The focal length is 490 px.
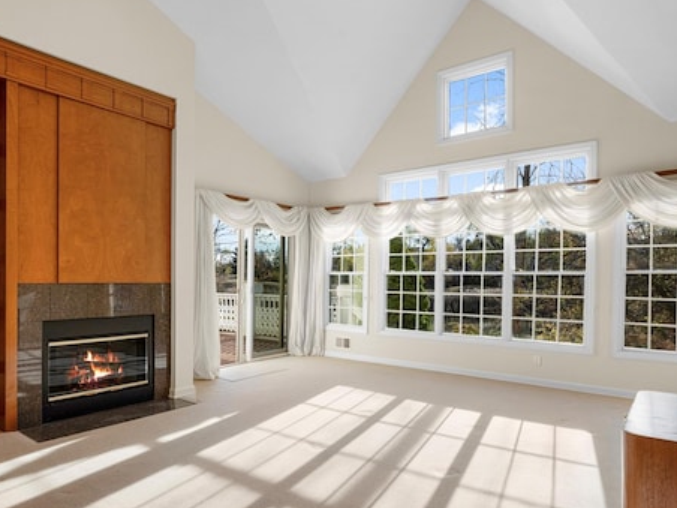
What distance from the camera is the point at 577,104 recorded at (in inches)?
212

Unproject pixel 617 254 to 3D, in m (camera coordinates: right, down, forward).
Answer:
(2.85, 0.01, 5.14)

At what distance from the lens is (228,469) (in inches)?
114

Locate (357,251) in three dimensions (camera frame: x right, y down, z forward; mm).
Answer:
(263, -36, 7126)

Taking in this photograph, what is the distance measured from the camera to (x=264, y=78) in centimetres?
571

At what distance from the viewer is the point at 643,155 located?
16.5ft

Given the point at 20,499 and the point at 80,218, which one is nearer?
the point at 20,499

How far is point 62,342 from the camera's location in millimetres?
3799

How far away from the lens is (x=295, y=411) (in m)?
4.23

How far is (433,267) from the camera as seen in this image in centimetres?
636

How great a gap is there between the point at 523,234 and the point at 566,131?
3.87 ft

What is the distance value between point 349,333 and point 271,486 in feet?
14.3

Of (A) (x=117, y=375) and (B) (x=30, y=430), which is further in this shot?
(A) (x=117, y=375)

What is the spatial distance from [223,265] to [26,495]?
3992mm

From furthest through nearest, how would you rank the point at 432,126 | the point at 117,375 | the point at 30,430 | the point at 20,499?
the point at 432,126
the point at 117,375
the point at 30,430
the point at 20,499

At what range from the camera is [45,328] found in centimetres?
369

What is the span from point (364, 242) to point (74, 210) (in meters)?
4.04

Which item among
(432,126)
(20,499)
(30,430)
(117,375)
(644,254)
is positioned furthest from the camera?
(432,126)

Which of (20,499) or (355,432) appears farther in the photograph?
(355,432)

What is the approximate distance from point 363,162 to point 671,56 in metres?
3.65

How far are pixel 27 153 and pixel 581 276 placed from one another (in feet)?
17.6

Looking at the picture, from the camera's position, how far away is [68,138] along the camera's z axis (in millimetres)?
3861

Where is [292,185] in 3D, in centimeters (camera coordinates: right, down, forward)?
(-69, -102, 727)
